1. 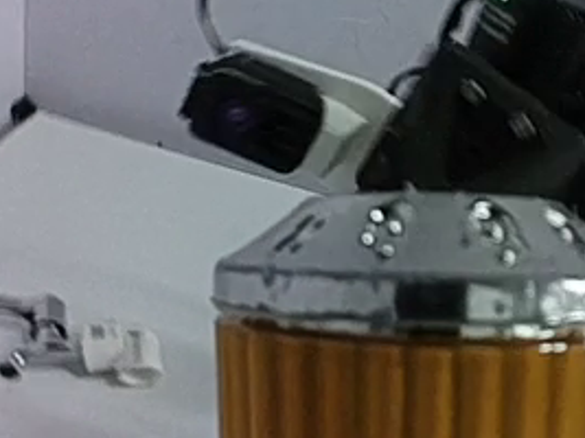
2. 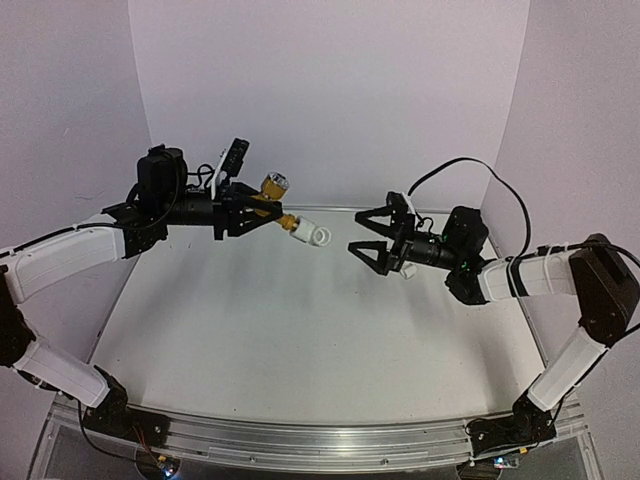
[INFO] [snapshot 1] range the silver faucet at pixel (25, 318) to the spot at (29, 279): 2.6 inches
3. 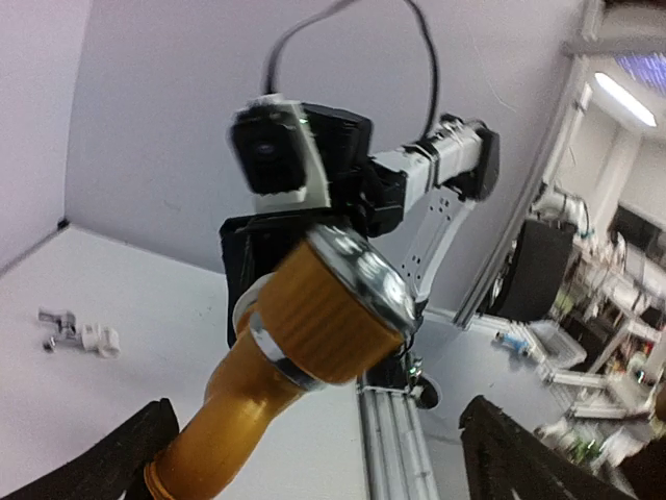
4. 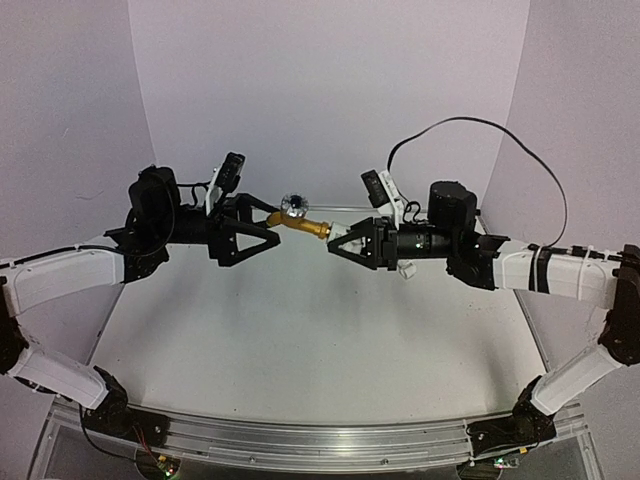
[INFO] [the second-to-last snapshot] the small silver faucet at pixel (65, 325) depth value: 17.3 inches
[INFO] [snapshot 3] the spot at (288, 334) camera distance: 3.1 inches
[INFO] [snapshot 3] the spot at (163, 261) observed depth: 28.6 inches
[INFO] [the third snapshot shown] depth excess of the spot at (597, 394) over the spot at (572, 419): 4.1 inches
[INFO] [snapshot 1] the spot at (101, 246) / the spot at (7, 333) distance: 5.4 inches
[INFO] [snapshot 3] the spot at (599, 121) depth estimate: 151.9 inches
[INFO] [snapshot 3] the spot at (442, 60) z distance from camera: 24.1 inches
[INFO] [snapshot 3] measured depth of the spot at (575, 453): 18.8 inches
